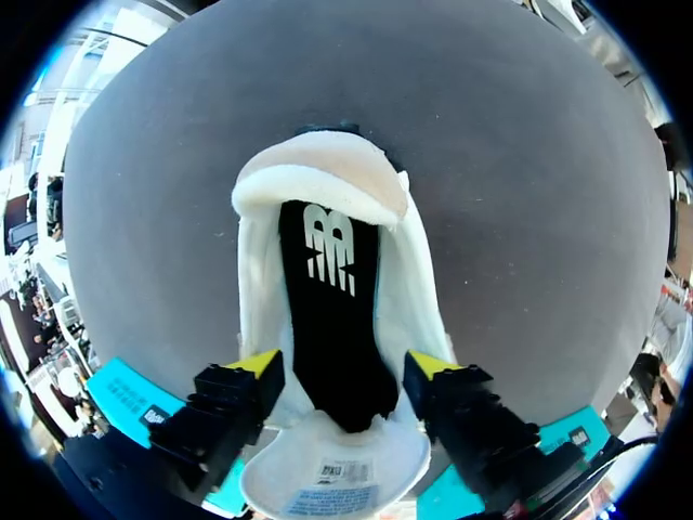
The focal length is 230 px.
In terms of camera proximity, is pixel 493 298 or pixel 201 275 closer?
pixel 493 298

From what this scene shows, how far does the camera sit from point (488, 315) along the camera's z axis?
17.6 cm

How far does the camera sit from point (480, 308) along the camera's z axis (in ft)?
0.575

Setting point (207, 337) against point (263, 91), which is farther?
point (207, 337)

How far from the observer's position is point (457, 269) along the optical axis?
0.557ft

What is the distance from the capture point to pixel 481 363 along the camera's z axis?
18.9cm

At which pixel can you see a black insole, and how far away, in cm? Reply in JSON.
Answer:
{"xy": [330, 324], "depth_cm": 15.1}

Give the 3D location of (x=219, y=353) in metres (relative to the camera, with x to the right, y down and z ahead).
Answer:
(-0.149, 0.105, 0.229)

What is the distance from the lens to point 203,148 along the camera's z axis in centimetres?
16.8

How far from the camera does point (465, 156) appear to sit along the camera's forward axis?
0.146 m

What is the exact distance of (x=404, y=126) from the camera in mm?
146

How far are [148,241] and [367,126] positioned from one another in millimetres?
275

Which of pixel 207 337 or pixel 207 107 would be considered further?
pixel 207 337

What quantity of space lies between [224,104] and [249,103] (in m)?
0.030

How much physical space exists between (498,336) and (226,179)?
0.294 m

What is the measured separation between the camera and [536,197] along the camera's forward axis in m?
0.142

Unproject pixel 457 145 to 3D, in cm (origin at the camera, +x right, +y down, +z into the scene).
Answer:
(8.7, -9.3, 14.4)

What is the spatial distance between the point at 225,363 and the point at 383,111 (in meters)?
0.306
